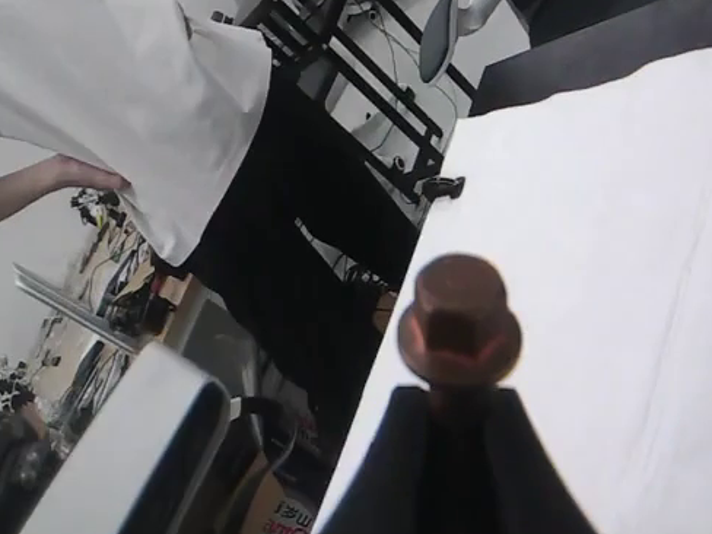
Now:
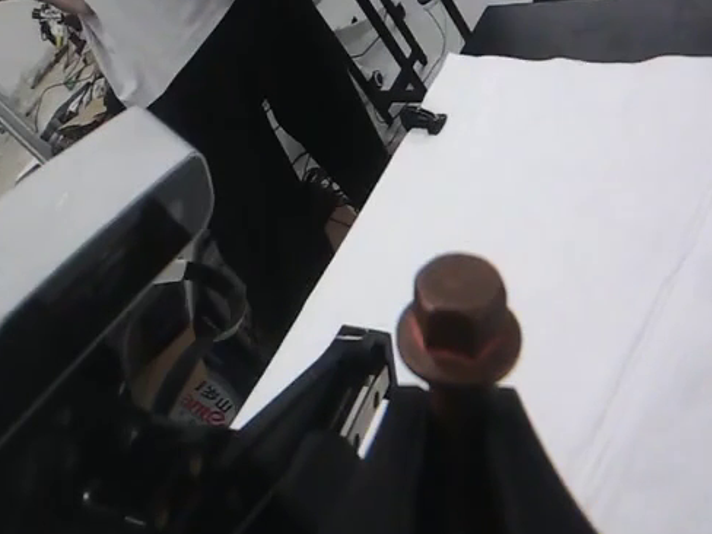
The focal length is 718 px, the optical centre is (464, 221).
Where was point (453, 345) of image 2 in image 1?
moved
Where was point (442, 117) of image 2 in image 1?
[461, 180]
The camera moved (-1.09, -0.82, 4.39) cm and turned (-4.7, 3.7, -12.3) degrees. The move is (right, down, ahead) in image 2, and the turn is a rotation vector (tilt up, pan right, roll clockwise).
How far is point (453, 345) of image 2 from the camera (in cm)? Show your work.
Same point in image 1: it moved, so can't triangulate
Depth ≈ 9.1 cm
